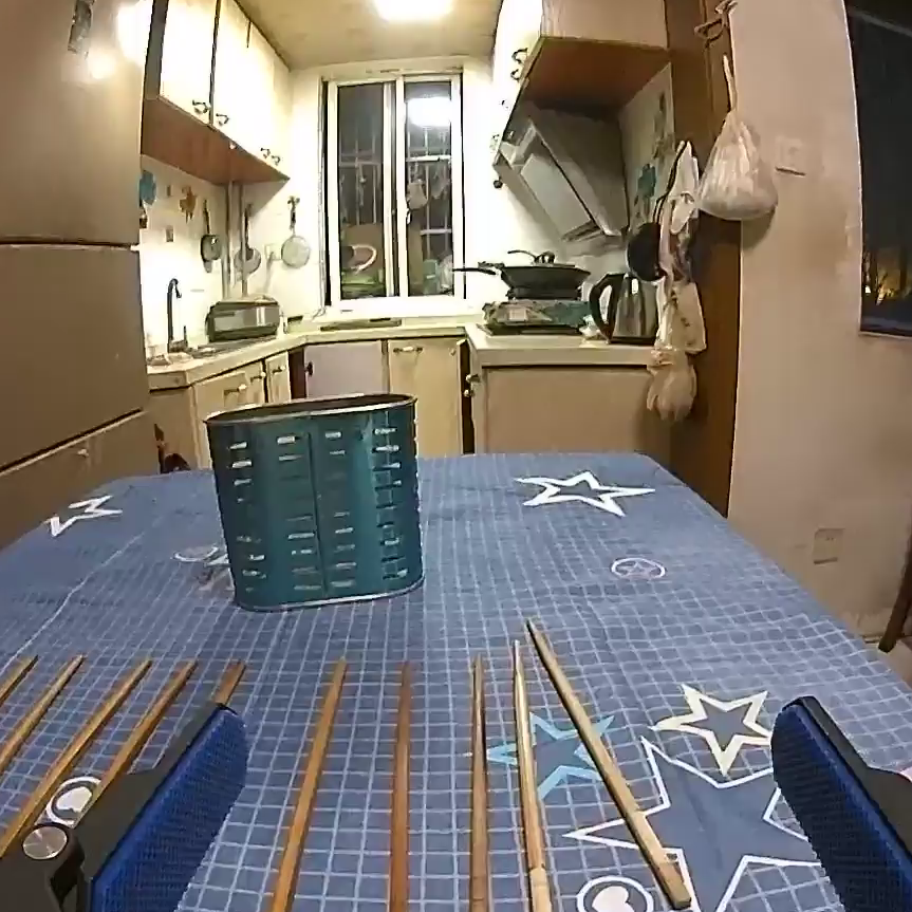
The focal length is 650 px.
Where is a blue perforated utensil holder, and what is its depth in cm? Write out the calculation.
Location: (316, 483)
Edges: (220, 513), (416, 489)
Apparent span = √((416 − 220)² + (513 − 489)²) = 197 px
Physical span ≈ 14.6 cm
Distance from the camera = focal length × physical span ÷ apparent span = 650 × 14.6 ÷ 197 = 48.2 cm
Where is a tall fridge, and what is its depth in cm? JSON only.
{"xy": [11, 297], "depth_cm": 75.7}
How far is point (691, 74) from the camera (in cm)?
129.6
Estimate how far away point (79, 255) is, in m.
0.927
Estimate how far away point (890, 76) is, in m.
1.264
